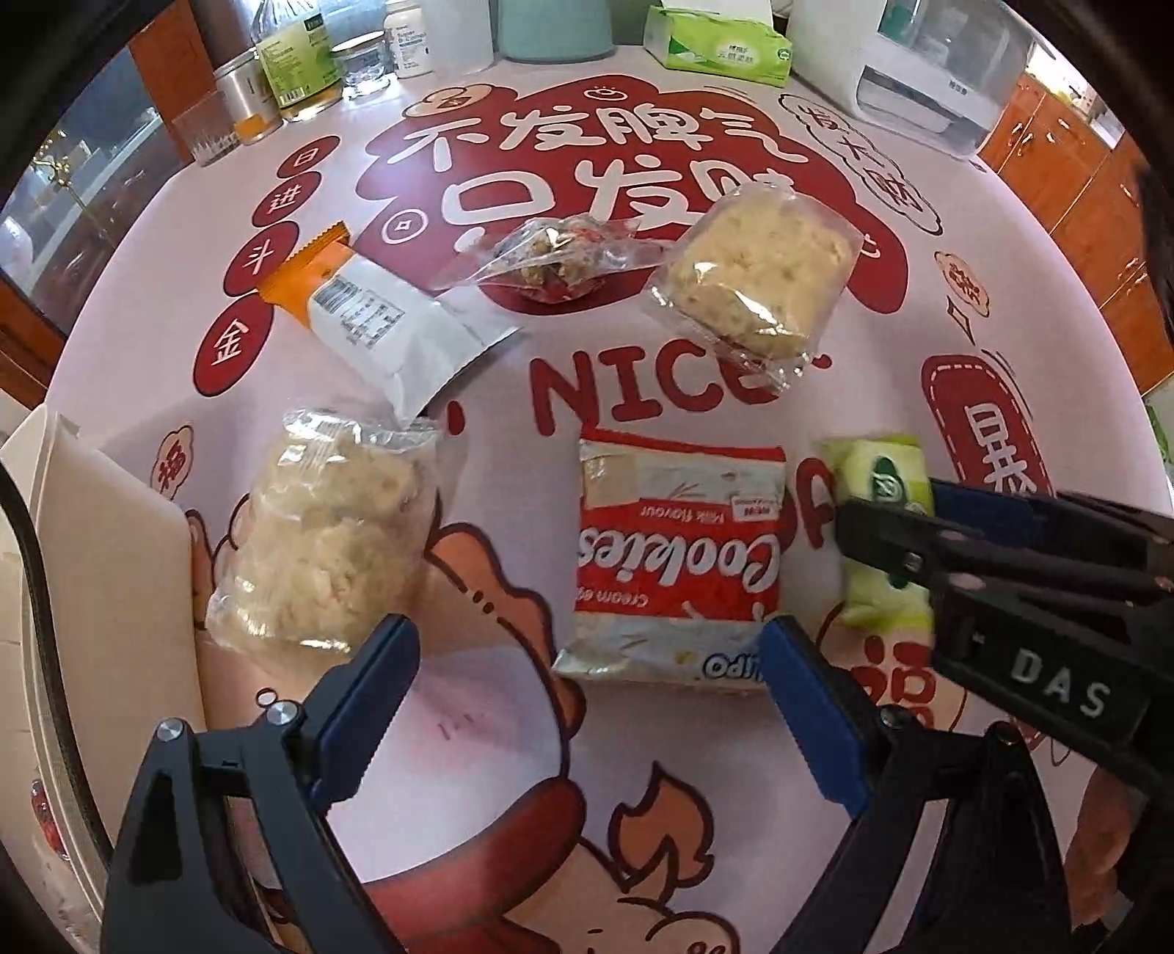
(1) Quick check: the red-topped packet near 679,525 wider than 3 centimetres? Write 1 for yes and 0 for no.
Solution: 1
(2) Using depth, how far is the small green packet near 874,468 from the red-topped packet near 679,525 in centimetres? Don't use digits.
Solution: seven centimetres
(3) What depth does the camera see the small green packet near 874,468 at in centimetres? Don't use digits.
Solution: thirteen centimetres
